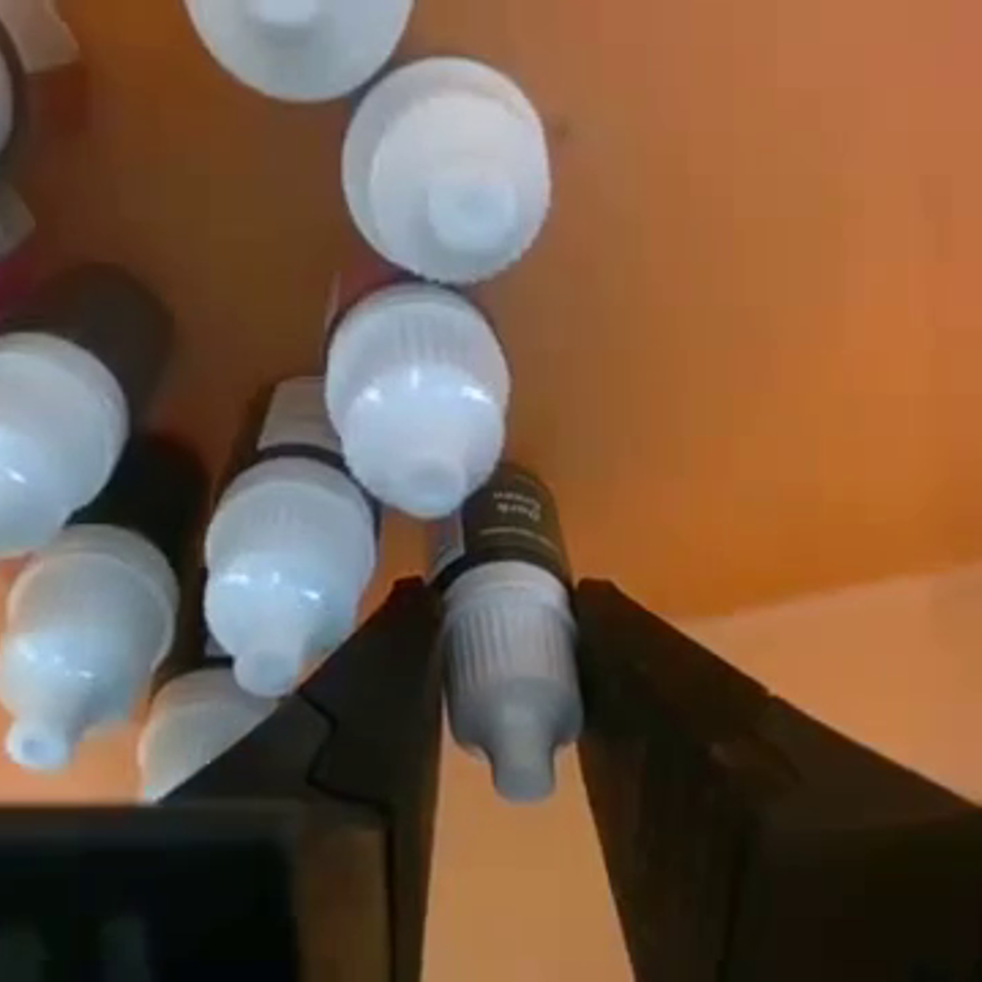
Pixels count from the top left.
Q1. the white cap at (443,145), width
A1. 1.7 centimeters.

